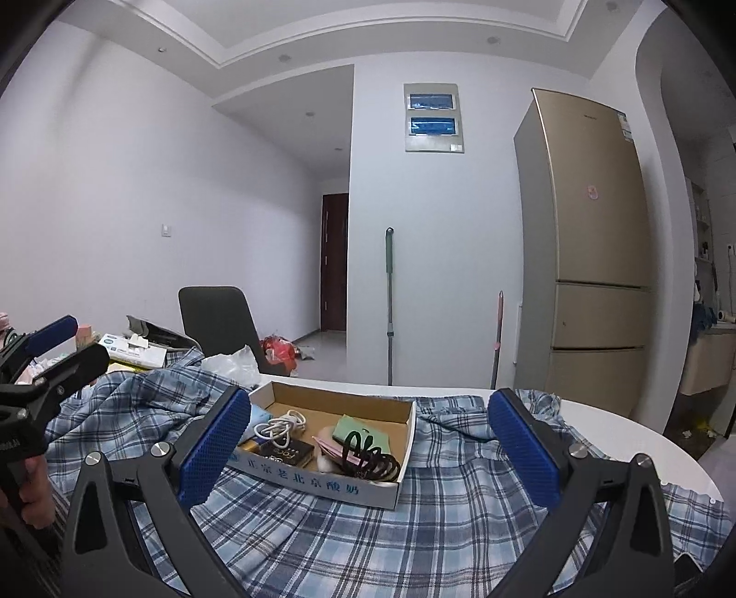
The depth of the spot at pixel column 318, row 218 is 4.26m.
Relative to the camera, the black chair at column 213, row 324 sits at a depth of 1.02m.
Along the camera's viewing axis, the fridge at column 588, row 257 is 0.80m out.
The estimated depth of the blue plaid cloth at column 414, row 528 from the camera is 0.20m.
